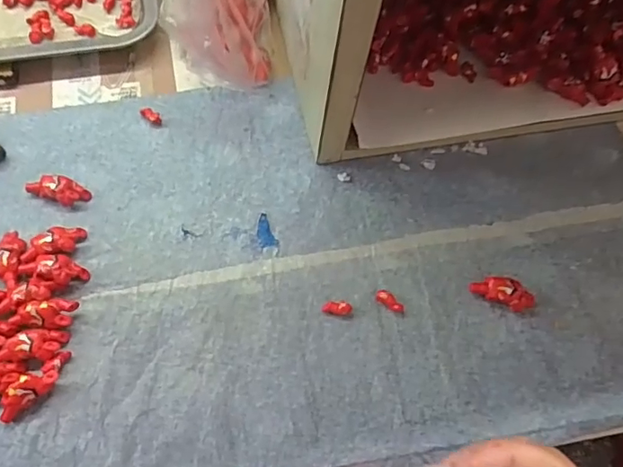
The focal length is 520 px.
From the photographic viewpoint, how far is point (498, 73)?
1.390 feet

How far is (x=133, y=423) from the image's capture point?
302 millimetres

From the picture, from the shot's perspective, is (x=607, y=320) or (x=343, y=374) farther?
(x=607, y=320)

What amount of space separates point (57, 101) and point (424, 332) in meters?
0.324

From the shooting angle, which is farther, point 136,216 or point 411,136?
point 411,136

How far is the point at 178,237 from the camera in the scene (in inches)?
14.09

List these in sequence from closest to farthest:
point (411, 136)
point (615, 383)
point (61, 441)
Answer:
point (61, 441) → point (615, 383) → point (411, 136)

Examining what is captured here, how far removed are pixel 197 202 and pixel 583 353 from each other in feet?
0.907

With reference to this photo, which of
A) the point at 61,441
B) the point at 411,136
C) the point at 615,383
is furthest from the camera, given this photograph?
the point at 411,136

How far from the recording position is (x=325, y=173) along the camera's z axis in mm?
392

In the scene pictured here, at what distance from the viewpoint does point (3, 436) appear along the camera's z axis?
0.292 meters

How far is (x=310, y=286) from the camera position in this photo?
352 millimetres

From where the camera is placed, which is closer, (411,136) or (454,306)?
(454,306)

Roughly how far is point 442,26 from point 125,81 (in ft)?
0.834

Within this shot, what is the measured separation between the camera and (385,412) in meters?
0.321

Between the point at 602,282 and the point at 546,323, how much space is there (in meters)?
0.056

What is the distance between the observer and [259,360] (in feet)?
1.074

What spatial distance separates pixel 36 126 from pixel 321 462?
1.034ft

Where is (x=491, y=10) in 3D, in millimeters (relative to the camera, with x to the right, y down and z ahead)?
(142, -177, 434)

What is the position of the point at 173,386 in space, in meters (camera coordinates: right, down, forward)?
(-0.086, 0.095, 0.316)

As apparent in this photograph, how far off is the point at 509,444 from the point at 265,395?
145 mm

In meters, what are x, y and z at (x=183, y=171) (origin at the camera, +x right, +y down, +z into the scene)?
(-0.094, -0.046, 0.381)

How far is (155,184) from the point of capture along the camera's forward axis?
14.72 inches
